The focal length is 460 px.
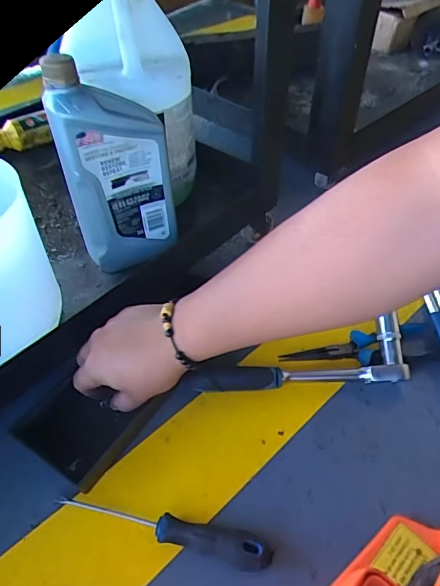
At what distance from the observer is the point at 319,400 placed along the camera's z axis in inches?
19.64

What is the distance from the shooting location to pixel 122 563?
38.6cm

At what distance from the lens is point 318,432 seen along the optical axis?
47.3cm

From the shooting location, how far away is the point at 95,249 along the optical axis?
519mm

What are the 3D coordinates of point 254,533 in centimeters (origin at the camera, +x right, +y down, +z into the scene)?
(3.0, 21.1, 40.0)

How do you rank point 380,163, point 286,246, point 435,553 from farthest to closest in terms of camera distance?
point 435,553, point 286,246, point 380,163

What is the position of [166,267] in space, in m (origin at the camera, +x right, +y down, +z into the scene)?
(-0.066, -0.031, 0.567)

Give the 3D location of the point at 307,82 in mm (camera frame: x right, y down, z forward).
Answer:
(182, -440, 955)

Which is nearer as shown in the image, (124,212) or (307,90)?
(124,212)

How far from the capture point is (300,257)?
1.013 ft

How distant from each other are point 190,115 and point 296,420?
373 millimetres

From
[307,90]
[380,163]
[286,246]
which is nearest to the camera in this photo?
[380,163]

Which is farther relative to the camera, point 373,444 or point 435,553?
point 373,444

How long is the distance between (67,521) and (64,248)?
319 millimetres

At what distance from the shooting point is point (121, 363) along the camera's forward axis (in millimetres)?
406

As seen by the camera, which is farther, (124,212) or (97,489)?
(124,212)

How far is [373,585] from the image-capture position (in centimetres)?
25.0

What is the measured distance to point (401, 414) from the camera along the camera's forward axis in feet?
1.618

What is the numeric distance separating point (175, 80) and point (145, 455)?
402 millimetres

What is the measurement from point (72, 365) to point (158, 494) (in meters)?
0.147

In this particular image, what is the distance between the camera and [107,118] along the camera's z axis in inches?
16.68

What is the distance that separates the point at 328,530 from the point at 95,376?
0.250 m

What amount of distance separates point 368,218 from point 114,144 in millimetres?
275
